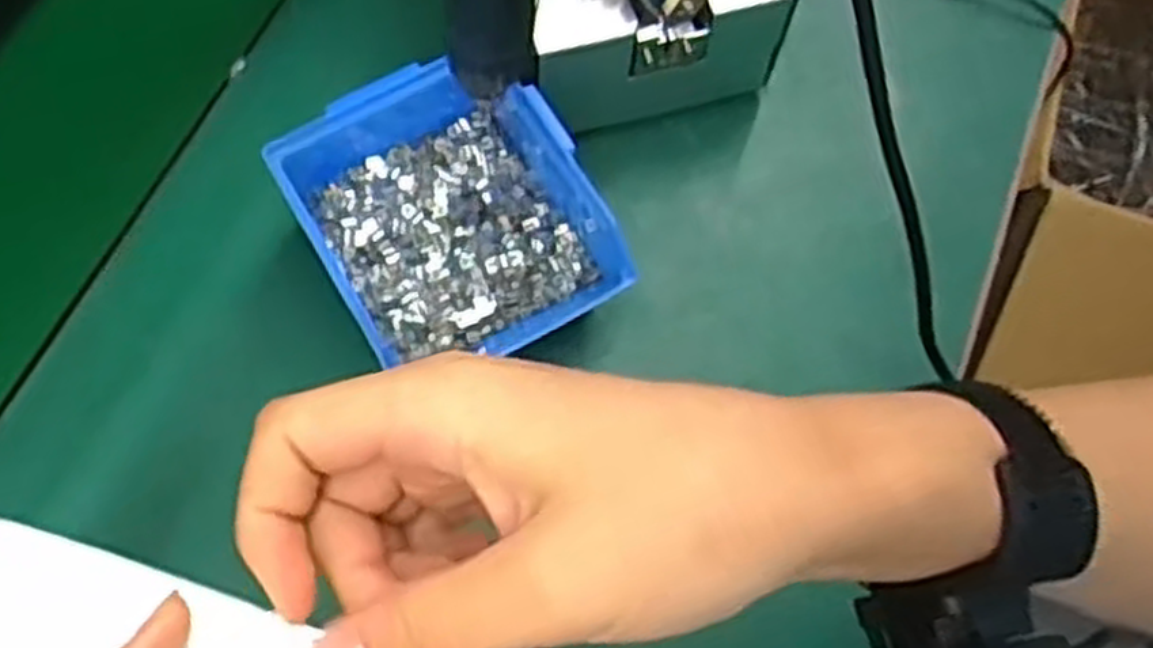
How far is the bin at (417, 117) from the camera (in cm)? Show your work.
Endpoints: (379, 78), (526, 349)
Real span ≈ 14.2 cm
Apparent span = sqrt((526 - 379)^2 + (349 - 78)^2) = 308 px
Focal length ≈ 1080 px
Depth = focal length * real span / apparent span = 1080 * 14.2 / 308 = 49.8 cm
